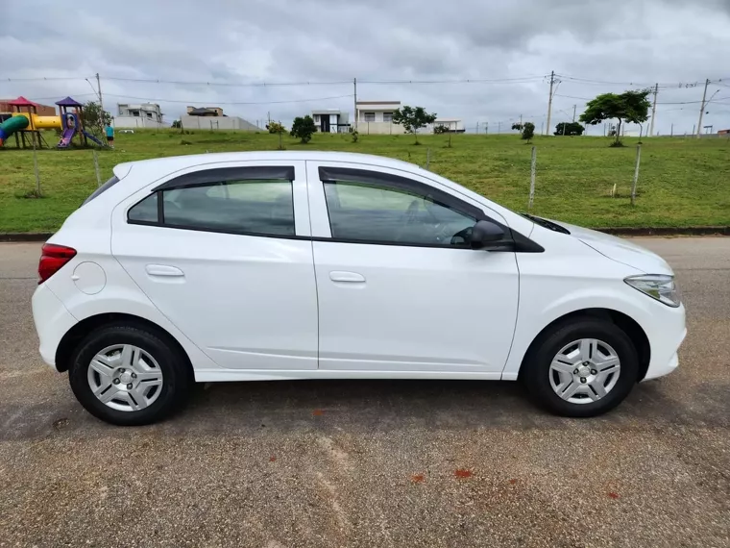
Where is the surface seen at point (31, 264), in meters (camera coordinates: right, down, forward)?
(-5.20, -0.14, 7.93)

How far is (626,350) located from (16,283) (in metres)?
7.27

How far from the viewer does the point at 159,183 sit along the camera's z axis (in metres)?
3.20

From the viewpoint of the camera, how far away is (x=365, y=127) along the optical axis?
223 feet

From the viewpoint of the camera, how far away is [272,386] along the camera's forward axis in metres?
3.84

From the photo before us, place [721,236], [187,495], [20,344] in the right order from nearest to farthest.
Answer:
1. [187,495]
2. [20,344]
3. [721,236]

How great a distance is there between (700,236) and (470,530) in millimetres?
10662

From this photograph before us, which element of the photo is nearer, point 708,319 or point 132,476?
point 132,476

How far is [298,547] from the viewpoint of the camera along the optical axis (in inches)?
90.2

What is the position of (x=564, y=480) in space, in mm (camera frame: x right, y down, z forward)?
(1071, 1107, 2736)

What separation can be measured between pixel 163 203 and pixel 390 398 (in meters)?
2.02

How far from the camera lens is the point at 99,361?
10.2ft

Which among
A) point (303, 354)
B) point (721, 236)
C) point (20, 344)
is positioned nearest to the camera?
point (303, 354)

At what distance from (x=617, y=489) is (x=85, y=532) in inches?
104

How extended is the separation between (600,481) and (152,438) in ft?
8.53

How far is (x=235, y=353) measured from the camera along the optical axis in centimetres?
319

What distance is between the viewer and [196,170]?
10.6 ft

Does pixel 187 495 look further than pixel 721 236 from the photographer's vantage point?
No

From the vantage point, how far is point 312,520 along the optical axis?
2.45 m

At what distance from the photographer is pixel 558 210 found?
13.2 m

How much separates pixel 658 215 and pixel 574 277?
1080 cm

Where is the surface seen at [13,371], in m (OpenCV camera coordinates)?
(-2.81, 0.78, 4.08)
